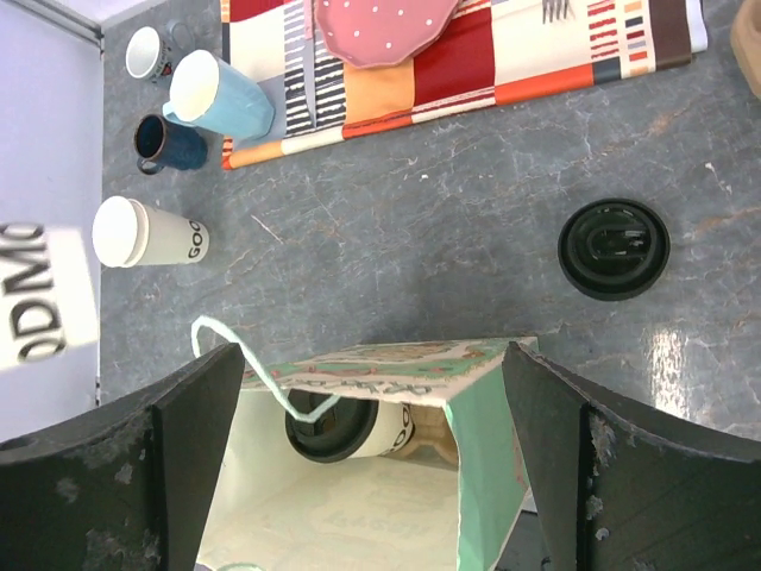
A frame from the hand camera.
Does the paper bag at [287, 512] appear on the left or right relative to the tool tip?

left

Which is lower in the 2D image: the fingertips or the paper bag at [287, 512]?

the paper bag at [287, 512]

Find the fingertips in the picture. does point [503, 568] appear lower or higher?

lower

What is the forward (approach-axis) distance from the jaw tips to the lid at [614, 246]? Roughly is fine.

200 millimetres

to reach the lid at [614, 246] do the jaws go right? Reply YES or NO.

YES

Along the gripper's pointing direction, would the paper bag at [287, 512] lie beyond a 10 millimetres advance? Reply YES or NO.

YES

